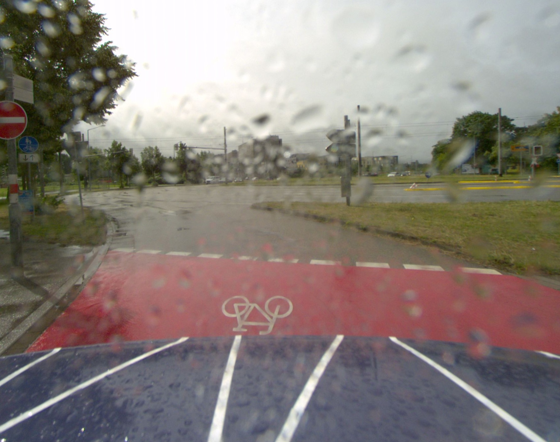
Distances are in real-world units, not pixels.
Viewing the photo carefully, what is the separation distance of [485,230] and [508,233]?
0.41 meters

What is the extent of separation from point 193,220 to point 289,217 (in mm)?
3560

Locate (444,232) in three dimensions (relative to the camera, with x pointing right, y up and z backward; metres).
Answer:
(3.64, -0.21, -7.57)

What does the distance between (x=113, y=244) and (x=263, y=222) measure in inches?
188

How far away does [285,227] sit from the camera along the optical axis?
9.47 m

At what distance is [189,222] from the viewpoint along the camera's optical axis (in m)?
10.6

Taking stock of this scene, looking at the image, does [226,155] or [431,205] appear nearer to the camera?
[431,205]

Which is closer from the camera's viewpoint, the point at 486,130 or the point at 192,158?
the point at 192,158

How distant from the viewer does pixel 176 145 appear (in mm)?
42913

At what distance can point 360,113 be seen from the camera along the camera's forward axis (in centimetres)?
3465

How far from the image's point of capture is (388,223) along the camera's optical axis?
28.1ft

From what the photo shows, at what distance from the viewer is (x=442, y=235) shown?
7.23 meters

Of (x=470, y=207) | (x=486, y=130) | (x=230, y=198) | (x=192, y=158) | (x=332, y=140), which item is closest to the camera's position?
(x=332, y=140)

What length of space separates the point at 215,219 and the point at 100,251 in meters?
4.84

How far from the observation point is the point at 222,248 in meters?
6.88

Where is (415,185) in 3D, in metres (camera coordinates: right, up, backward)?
(10.41, 2.93, -25.43)

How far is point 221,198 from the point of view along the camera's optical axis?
20.4 m

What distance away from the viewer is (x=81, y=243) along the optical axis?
718 cm

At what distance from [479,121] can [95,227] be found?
9611cm

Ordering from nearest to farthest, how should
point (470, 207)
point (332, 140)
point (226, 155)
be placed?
point (332, 140) → point (470, 207) → point (226, 155)

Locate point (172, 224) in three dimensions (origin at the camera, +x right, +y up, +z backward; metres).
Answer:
(-3.81, -0.14, -10.13)

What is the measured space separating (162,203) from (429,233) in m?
14.9
